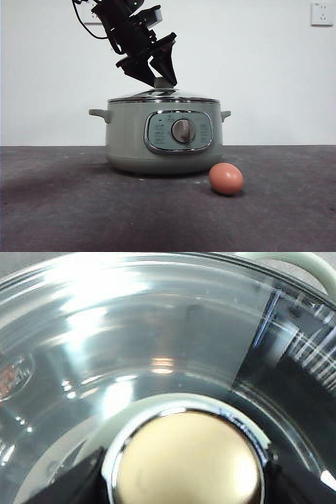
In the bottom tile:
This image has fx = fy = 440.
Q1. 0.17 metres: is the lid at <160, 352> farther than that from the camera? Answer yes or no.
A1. Yes

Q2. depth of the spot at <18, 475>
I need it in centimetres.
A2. 21.0 centimetres

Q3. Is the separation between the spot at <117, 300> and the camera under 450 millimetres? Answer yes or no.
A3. Yes

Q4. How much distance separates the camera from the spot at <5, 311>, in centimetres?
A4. 20.1 centimetres

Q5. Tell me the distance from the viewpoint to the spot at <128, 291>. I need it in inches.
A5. 8.5 inches

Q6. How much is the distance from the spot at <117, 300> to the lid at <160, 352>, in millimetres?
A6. 34 millimetres

